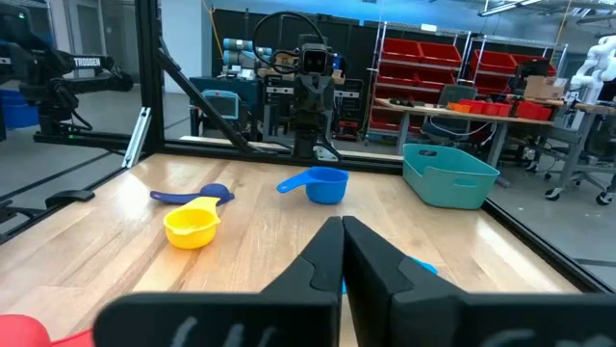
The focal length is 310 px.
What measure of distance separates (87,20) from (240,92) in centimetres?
327.7

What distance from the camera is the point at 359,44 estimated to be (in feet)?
12.207

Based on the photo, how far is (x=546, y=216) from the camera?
2647 mm

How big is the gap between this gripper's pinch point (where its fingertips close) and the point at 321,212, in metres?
0.421

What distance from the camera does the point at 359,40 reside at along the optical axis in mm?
3712

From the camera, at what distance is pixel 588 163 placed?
3144 millimetres

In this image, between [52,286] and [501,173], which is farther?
[501,173]

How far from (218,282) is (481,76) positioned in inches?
180.40

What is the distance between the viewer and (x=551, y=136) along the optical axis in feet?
10.364

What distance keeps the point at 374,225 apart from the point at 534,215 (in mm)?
2825

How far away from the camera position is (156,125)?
2.349ft

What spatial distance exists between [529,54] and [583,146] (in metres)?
1.776

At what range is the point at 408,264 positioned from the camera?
0.069m

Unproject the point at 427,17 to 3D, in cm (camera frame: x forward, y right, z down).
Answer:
(414.4, 158.8, -211.2)

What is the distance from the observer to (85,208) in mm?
459

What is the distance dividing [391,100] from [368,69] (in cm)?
67.0

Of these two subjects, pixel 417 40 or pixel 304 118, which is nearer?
pixel 304 118

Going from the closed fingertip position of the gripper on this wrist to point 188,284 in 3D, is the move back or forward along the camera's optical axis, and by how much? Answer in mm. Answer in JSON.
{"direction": "forward", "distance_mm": 224}

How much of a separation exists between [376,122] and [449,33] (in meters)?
1.562

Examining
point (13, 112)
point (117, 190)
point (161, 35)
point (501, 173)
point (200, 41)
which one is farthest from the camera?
point (200, 41)

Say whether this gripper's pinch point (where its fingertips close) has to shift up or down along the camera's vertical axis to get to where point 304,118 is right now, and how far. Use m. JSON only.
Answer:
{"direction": "up", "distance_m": 0.148}

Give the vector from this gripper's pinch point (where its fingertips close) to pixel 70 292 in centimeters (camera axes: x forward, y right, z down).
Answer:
(19.5, -24.6, 9.7)

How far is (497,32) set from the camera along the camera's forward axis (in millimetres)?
4194

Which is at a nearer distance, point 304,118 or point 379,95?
point 304,118

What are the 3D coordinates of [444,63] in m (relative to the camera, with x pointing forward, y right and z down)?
(3.832, 1.668, -1.390)

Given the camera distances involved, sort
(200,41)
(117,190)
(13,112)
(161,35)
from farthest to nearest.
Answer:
(200,41) → (13,112) → (161,35) → (117,190)

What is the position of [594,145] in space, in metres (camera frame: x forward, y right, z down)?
(2.965, 2.739, -0.294)
